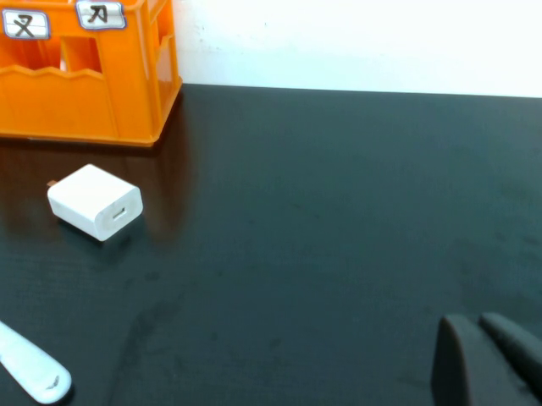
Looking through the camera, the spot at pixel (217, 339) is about 13.1 inches away.
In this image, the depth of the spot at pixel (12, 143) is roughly 18.9 inches.
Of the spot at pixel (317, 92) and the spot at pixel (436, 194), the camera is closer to the spot at pixel (436, 194).
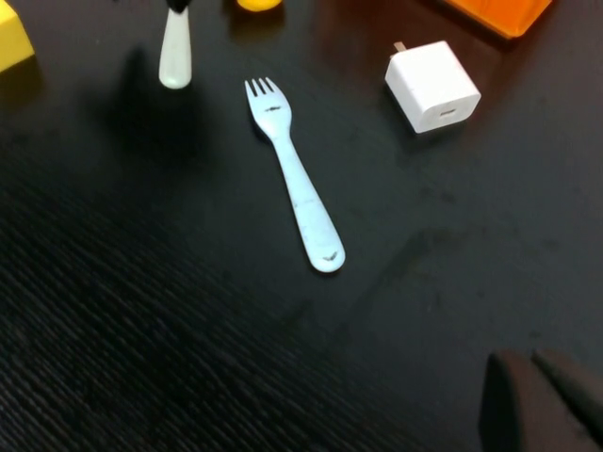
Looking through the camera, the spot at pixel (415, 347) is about 13.2 inches away.
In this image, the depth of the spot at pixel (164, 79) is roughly 15.6 inches.
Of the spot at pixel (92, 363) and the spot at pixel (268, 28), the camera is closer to the spot at pixel (92, 363).
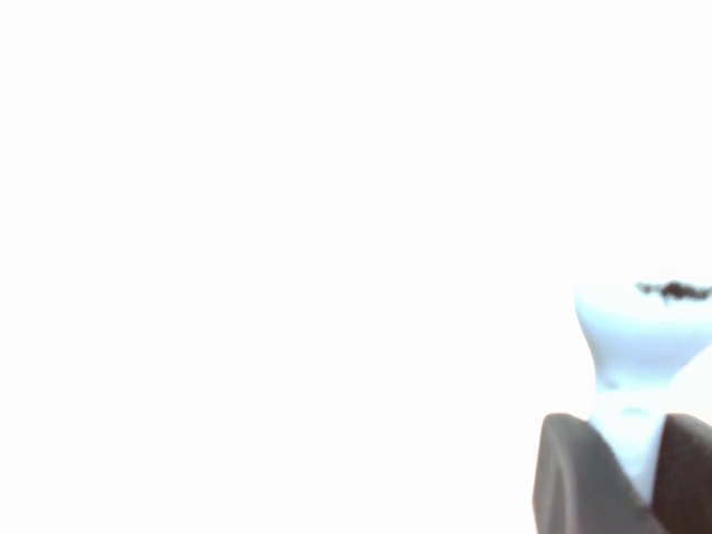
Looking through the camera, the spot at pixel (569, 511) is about 3.3 inches away.
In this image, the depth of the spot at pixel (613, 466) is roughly 3.8 inches.
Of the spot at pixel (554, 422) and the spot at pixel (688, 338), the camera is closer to the spot at pixel (688, 338).
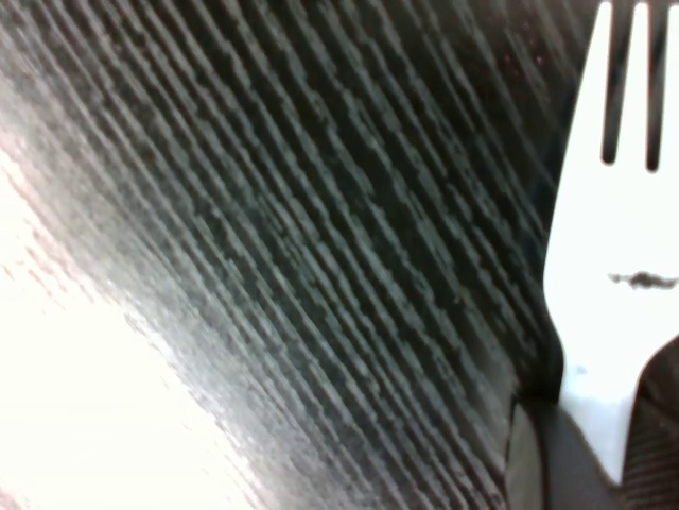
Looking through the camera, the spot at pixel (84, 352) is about 4.0 inches away.
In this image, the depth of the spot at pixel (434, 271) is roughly 3.6 inches.
